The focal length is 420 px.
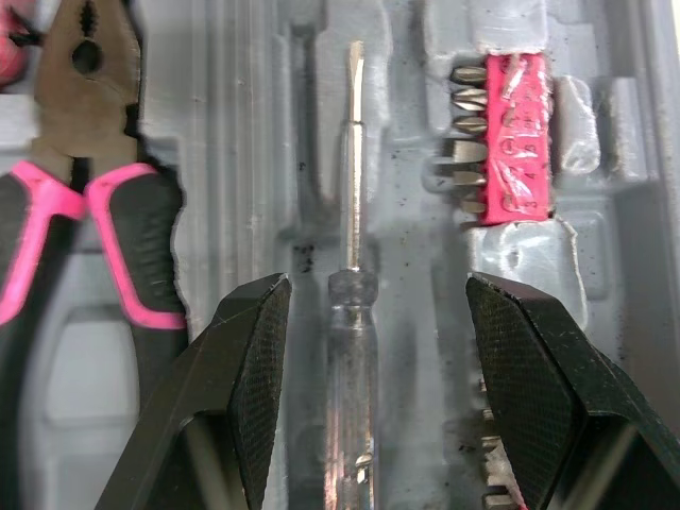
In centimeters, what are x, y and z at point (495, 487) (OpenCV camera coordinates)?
(4.0, 6.2, 11.0)

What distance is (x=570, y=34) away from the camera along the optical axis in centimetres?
12.7

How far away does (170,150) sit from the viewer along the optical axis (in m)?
0.111

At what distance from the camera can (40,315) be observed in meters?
0.106

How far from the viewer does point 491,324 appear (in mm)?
100

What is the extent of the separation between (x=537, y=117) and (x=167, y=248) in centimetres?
10.5

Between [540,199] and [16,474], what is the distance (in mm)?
151

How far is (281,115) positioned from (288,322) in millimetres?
56

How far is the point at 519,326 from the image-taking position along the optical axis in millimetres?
77

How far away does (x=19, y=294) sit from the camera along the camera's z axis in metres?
0.100

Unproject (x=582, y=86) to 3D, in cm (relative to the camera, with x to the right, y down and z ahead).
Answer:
(6.7, -4.8, 11.7)

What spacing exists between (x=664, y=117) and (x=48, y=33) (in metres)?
0.170

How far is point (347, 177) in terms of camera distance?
4.42 inches

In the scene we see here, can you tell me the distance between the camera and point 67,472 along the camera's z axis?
4.17 inches

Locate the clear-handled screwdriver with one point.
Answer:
(353, 276)
